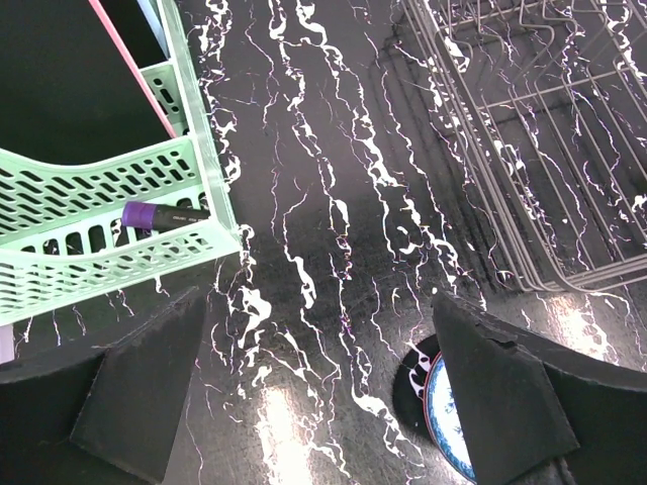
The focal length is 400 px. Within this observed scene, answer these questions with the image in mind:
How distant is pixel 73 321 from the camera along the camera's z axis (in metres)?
0.38

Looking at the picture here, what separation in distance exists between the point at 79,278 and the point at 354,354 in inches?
9.94

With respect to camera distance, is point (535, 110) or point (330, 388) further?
point (535, 110)

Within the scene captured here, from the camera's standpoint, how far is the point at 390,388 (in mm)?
361

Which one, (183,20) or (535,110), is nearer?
(535,110)

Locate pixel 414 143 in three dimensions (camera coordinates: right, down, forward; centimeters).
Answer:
(9.7, -11.1, 42.6)

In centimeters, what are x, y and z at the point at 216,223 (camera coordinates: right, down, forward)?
(-8.7, -1.8, 31.8)

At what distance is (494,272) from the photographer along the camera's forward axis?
15.22 inches

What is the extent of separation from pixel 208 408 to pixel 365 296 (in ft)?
0.59

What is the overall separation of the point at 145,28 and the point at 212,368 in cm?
32.0

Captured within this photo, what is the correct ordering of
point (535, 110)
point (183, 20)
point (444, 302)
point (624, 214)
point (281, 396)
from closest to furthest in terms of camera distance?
point (444, 302), point (281, 396), point (624, 214), point (535, 110), point (183, 20)

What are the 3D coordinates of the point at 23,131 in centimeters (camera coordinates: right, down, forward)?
(-24.8, -9.4, 32.1)

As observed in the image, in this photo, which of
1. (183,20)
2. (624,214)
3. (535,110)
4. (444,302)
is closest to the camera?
(444,302)

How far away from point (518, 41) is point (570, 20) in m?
0.07

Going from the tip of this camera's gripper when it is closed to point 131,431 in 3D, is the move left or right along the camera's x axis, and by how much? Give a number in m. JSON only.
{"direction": "left", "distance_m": 0.044}

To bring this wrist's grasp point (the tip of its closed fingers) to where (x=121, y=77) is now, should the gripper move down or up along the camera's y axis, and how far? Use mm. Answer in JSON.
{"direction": "up", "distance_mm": 153}

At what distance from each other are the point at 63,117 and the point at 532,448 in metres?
0.38

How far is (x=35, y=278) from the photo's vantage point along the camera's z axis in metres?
0.31

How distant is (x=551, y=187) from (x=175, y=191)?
39.3 cm

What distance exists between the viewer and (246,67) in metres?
0.46

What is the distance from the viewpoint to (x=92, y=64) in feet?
0.95

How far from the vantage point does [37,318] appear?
1.264 feet

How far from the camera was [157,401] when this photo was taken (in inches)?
4.17

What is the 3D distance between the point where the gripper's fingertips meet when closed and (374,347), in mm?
239

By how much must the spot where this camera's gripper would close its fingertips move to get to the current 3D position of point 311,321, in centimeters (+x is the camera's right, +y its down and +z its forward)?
(-1.1, 5.3, 22.9)

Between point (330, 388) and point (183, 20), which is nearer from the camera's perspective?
point (330, 388)

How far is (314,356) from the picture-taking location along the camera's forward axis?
37.0 cm
